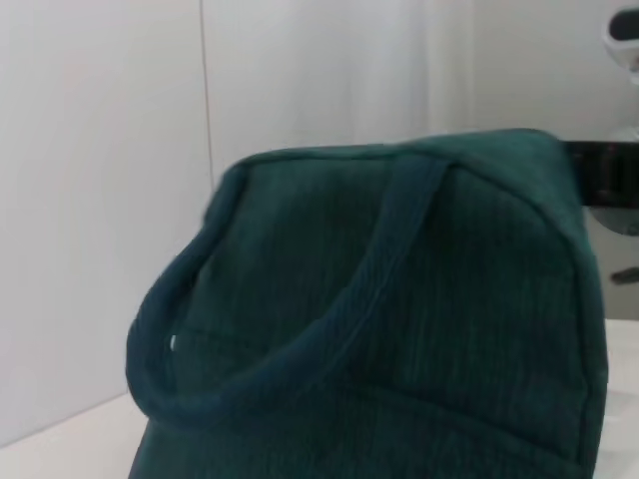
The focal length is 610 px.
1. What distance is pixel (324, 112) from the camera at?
0.866 m
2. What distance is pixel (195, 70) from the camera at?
0.622 m
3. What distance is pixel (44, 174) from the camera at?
0.473 m
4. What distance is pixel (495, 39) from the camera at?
1.557 m
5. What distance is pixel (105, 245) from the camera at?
0.527 m
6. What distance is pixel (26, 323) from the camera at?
0.466 m
